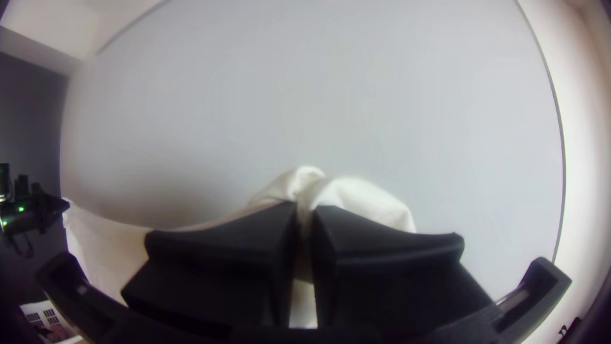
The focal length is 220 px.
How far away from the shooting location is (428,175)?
36.7 cm

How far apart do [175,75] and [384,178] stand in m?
0.558

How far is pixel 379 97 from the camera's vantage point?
395 mm

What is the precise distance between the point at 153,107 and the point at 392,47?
24.29 inches

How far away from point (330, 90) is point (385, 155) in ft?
0.534

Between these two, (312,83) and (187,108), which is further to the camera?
(187,108)

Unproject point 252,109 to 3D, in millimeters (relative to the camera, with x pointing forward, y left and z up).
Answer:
(435, 110, 75)

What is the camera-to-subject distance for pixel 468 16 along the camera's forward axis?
1.222ft

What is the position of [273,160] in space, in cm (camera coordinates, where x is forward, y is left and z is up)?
(41.6, 6.1, -2.7)

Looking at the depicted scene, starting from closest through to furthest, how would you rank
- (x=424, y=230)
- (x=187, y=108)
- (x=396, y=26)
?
1. (x=424, y=230)
2. (x=396, y=26)
3. (x=187, y=108)

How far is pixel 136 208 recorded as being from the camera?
47.0cm

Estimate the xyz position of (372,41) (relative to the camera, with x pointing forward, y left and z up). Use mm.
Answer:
(409, -139, 219)

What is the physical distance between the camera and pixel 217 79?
18.06 inches

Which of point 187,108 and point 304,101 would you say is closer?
point 304,101

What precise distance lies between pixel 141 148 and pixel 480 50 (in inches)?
36.00

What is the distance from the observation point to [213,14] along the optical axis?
1.601 feet

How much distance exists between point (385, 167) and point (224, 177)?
1.050ft

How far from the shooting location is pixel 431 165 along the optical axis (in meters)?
0.367

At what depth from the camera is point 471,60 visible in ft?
1.193

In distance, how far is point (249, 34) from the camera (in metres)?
0.458

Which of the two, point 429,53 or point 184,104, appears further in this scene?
point 184,104

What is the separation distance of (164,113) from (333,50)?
0.443 meters

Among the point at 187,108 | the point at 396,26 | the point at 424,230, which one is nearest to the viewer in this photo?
the point at 424,230
